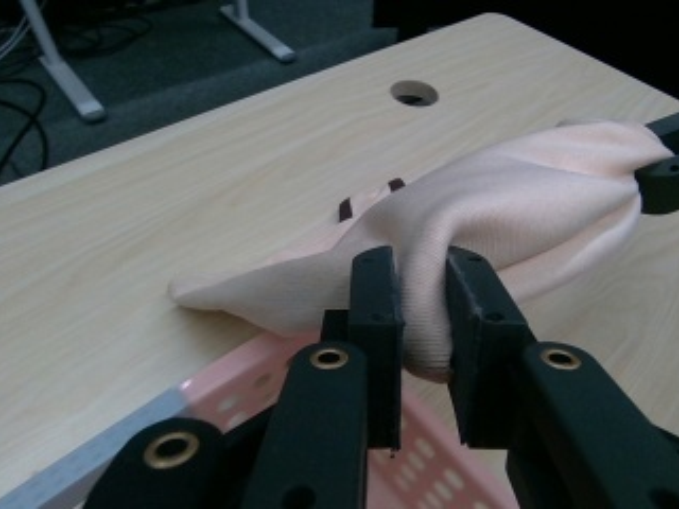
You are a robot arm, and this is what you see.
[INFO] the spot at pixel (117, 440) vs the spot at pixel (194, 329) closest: spot at pixel (117, 440)
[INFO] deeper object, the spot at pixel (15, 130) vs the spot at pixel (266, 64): spot at pixel (266, 64)
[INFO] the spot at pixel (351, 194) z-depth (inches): 14.5
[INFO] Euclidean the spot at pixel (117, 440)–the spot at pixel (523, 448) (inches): 5.7
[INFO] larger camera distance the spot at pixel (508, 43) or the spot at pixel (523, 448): spot at pixel (508, 43)
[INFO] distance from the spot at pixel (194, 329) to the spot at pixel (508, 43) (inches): 19.7
